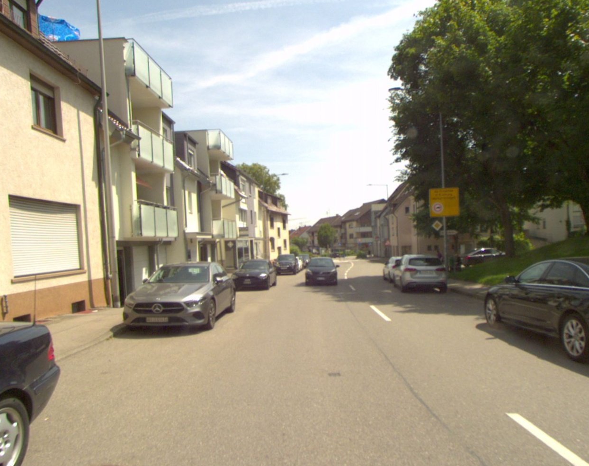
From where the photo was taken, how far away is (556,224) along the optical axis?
51681 mm

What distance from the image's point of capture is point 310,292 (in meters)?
19.8

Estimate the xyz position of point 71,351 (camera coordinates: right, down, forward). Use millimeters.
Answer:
(-3948, 2106, 7539)

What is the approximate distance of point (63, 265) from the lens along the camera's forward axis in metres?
11.6

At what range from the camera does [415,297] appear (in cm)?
1669

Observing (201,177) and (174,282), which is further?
(201,177)

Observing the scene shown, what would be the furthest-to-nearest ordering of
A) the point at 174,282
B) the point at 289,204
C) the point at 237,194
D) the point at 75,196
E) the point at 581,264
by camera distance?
the point at 289,204 → the point at 237,194 → the point at 581,264 → the point at 75,196 → the point at 174,282

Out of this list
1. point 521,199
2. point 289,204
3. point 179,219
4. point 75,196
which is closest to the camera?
point 75,196

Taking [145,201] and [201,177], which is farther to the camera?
[201,177]

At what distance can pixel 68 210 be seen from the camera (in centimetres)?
1201

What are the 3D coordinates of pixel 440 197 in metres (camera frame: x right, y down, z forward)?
(7.79, -1.82, 23.08)

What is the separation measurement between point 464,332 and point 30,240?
10.3 m

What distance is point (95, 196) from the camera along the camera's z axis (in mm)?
13315

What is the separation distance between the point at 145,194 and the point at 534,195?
2301 cm

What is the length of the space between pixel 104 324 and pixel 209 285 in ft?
9.07

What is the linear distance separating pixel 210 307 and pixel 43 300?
451 centimetres

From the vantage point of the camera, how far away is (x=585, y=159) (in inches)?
570

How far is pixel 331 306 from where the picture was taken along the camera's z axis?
14422 mm

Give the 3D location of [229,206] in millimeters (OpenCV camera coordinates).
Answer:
(-5149, -2008, 34355)

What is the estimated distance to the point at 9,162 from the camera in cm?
963

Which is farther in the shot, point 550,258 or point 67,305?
point 550,258

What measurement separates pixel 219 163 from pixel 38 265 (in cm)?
2093

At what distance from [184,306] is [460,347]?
5254 mm
